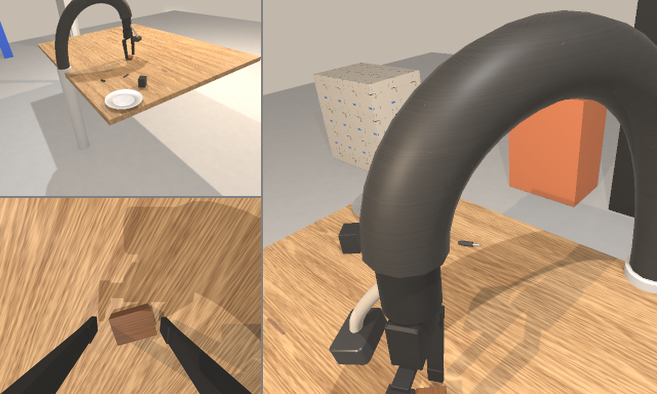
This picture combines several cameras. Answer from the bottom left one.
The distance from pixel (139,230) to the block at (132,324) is 117 mm.
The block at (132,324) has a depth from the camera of 118 mm.
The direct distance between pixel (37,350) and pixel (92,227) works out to 192 mm.
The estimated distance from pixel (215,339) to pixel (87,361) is 207 mm.
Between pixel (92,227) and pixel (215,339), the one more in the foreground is pixel (92,227).
